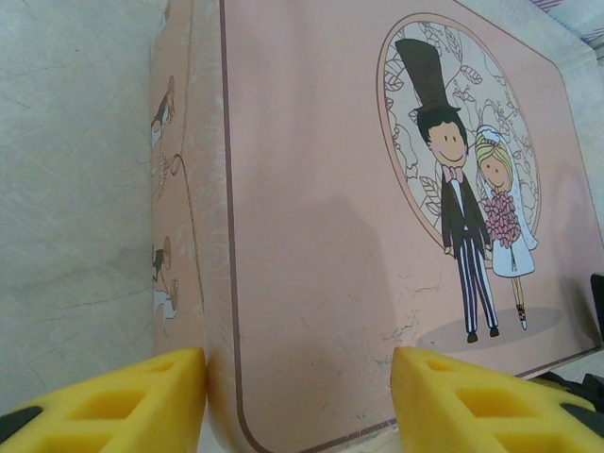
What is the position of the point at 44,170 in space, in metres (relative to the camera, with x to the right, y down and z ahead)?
(-0.099, -0.023, 0.145)

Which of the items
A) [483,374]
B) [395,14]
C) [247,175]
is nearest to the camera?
[483,374]

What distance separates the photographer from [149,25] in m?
0.182

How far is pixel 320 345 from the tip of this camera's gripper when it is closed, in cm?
0.9

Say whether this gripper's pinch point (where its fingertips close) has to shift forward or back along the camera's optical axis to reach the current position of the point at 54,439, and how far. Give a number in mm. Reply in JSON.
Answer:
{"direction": "back", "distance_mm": 35}

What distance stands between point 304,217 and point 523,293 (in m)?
0.117

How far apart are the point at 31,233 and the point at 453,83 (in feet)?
0.600

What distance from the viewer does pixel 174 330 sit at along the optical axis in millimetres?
124

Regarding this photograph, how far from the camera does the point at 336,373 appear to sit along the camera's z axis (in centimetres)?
9.9

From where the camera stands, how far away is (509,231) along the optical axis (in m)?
0.164

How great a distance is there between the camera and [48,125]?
0.149 m

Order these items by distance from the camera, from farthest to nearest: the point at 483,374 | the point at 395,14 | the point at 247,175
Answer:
1. the point at 395,14
2. the point at 247,175
3. the point at 483,374

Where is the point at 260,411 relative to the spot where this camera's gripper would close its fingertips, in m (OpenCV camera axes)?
(-0.009, 0.008, -0.007)

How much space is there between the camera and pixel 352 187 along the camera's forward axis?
0.117m

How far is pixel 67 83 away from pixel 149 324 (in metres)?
0.108

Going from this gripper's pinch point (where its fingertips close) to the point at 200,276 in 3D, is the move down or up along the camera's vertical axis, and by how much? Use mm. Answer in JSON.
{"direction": "up", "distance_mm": 22}

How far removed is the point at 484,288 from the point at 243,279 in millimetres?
104

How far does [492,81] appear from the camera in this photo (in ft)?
0.599

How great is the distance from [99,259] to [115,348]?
36 millimetres

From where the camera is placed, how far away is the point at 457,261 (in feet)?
0.455

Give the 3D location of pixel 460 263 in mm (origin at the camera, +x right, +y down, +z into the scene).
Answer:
(62, 14, 139)

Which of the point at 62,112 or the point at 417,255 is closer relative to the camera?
the point at 417,255

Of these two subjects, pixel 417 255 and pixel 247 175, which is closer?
pixel 247 175

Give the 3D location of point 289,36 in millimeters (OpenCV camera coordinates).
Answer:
(-2, -60, 115)

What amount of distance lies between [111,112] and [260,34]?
0.090 metres

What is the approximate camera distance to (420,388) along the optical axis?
2.93 inches

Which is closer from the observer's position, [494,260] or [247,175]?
[247,175]
